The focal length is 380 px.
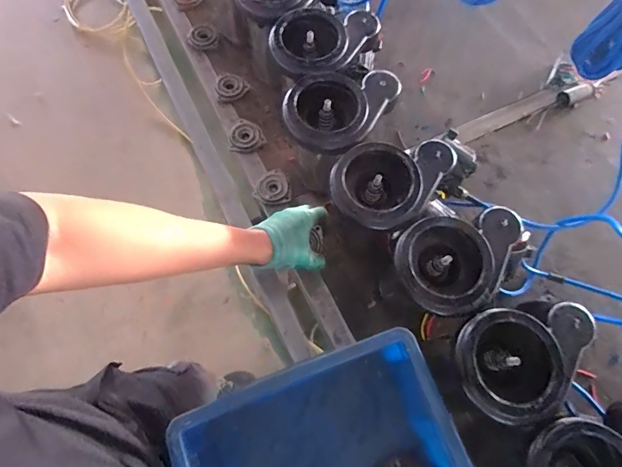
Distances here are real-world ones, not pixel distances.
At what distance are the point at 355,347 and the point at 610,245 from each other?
51.5 centimetres

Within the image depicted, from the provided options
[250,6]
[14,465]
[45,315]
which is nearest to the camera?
[14,465]

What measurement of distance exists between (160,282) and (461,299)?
1.186 metres

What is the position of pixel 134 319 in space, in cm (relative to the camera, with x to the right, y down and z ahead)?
(-61.0, 29.9, 132.6)

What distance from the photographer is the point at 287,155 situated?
717 mm

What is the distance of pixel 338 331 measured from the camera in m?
0.600

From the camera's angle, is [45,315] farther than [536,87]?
Yes

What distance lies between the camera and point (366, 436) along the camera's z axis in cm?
53.1

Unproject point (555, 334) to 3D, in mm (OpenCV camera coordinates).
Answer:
(271, 112, 424)

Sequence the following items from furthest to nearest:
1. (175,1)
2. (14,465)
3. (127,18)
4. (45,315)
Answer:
(127,18) → (45,315) → (175,1) → (14,465)

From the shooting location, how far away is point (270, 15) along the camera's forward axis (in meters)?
0.586

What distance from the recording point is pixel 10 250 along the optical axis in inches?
11.44

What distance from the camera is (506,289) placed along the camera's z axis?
2.023ft

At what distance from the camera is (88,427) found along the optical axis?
1.225 feet

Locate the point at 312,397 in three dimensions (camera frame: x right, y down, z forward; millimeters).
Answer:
(2, 233, 547)

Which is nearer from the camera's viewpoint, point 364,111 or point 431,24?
point 364,111

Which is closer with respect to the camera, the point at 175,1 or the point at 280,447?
the point at 280,447

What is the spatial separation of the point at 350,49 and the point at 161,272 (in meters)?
0.404

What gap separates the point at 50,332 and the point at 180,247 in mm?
1105

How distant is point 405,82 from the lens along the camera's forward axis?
763mm

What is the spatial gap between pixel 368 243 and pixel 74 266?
405mm

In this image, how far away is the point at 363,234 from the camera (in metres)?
0.628

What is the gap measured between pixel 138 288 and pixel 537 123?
1.277 metres
